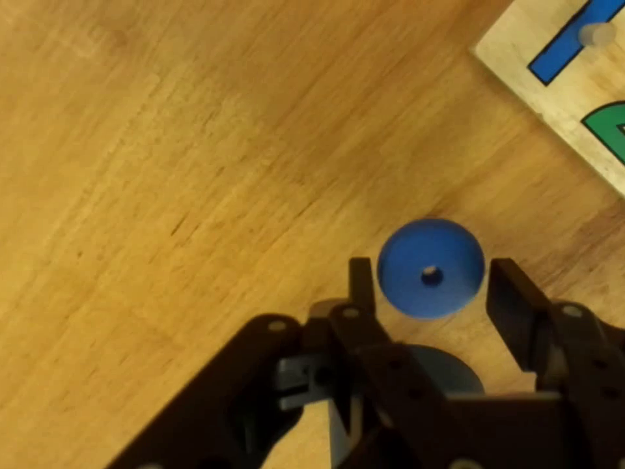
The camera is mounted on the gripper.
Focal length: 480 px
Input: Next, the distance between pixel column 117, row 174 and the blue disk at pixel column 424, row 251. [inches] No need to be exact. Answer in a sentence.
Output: A straight line from pixel column 117, row 174 to the blue disk at pixel column 424, row 251 would be 5 inches long.
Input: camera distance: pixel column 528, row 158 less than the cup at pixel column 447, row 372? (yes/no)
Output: yes
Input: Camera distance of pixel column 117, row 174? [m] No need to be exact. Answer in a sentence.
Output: From where the picture was taken, pixel column 117, row 174 is about 0.20 metres away.
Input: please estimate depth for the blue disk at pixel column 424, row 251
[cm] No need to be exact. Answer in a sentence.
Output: In camera coordinates, the blue disk at pixel column 424, row 251 has a depth of 16 centimetres.
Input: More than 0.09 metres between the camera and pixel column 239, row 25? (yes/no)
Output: yes
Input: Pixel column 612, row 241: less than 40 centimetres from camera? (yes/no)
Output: yes
